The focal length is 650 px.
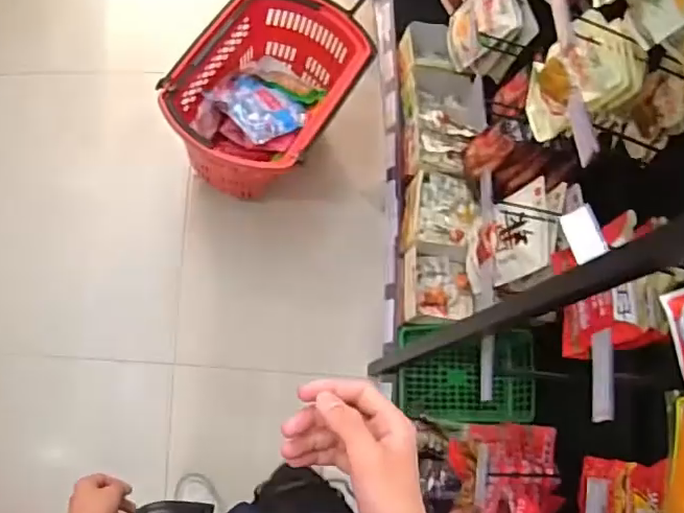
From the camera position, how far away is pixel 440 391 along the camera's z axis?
4.829 feet

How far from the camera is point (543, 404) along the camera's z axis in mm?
1431

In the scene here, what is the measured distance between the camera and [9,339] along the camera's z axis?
157.9cm

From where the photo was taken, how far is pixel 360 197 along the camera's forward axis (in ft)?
5.49

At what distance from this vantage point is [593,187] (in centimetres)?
133.5

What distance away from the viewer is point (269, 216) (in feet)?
5.33
